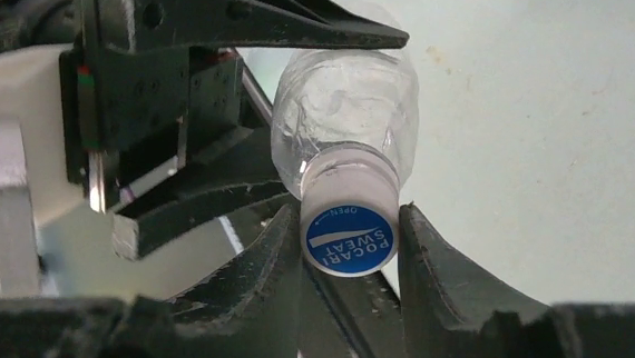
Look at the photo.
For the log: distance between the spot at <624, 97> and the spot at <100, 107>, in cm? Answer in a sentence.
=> The distance of the spot at <624, 97> from the spot at <100, 107> is about 34.4 cm.
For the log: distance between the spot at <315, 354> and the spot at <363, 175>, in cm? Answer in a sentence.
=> The distance of the spot at <315, 354> from the spot at <363, 175> is about 37.5 cm.
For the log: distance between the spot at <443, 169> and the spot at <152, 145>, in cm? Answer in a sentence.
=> The distance of the spot at <443, 169> from the spot at <152, 145> is about 27.4 cm.
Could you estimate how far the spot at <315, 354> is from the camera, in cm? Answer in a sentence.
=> The estimated depth of the spot at <315, 354> from the camera is 47.2 cm.
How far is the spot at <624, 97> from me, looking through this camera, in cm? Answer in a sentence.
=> The estimated depth of the spot at <624, 97> from the camera is 33.2 cm.
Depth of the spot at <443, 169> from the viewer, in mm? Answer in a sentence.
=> The camera is separated from the spot at <443, 169> by 412 mm.
